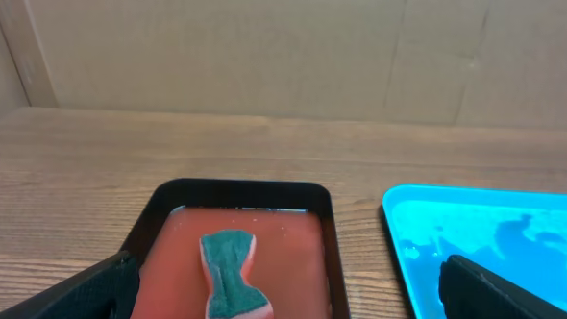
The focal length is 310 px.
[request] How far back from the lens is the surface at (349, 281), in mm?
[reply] around 290 mm
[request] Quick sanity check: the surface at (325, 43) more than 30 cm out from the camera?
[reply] yep
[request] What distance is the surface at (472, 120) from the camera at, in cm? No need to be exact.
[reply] around 61 cm
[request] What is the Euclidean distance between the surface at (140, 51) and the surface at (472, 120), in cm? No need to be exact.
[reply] around 65 cm
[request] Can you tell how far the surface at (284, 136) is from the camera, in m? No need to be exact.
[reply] around 0.55 m
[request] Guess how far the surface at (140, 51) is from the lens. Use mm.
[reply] around 582 mm
